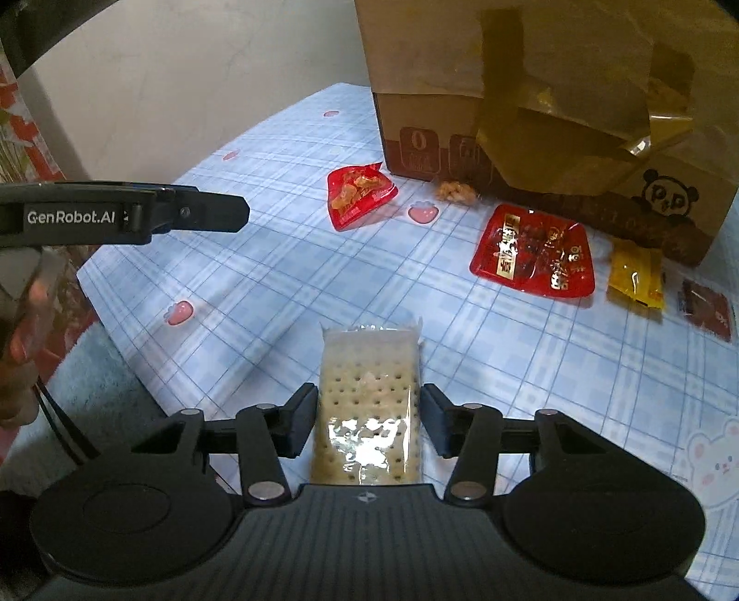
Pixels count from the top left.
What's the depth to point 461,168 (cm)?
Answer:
approx. 25.2 centimetres
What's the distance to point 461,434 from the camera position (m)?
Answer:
approx. 0.090 metres
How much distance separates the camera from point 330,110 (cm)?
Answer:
approx. 46.1 centimetres
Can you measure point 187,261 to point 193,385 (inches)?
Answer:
approx. 5.2 inches
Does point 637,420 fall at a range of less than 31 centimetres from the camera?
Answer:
yes
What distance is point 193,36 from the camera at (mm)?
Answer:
approx. 690 millimetres
